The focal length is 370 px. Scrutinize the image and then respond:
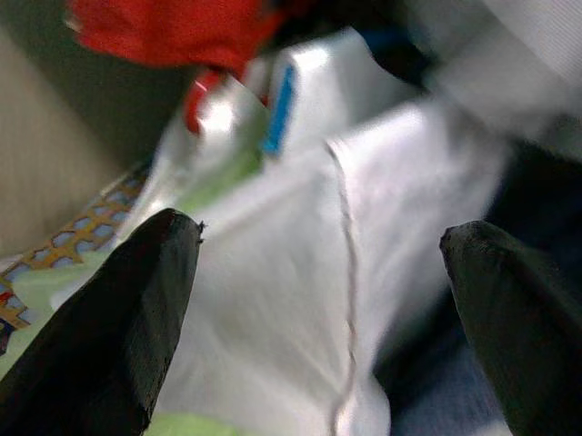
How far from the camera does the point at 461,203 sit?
0.607 ft

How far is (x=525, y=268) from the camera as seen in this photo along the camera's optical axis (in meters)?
0.070

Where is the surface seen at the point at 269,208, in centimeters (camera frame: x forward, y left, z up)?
(14.6, 0.8, 0.2)

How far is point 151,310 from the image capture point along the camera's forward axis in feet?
0.226

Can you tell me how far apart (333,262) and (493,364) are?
0.071 meters

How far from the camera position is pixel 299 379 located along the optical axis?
0.178 metres

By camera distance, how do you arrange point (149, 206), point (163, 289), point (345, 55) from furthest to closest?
point (149, 206)
point (345, 55)
point (163, 289)

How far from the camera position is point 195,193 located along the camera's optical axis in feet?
0.652

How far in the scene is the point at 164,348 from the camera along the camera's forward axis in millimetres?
78

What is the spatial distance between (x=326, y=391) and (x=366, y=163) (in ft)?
0.366

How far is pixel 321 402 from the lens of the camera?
0.177 meters

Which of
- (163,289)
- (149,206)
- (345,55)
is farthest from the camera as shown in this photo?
(149,206)

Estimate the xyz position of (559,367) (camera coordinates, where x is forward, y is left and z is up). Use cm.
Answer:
(6.2, -4.5, -2.6)

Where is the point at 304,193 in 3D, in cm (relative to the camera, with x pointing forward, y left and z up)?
(13.9, -0.5, 0.8)

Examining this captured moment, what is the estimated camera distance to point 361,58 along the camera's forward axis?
15.2 cm

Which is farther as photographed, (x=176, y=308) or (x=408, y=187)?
(x=408, y=187)

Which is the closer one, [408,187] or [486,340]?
[486,340]

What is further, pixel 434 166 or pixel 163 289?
pixel 434 166

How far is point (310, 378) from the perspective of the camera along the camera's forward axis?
6.91 inches

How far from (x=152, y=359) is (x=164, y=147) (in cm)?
16.4

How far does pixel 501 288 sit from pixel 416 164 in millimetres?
82

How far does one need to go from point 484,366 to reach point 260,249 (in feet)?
0.303
